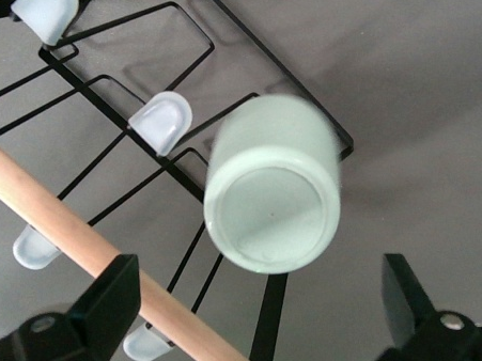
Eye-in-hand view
[request] To pick up the cup, how wide is it across, in cm?
[reply] Around 5.5 centimetres across.
[request] The cup length, in cm?
[reply] About 8.8 centimetres.
[request] What is the depth value of the cup, in cm?
[reply] It's 17.1 centimetres away.
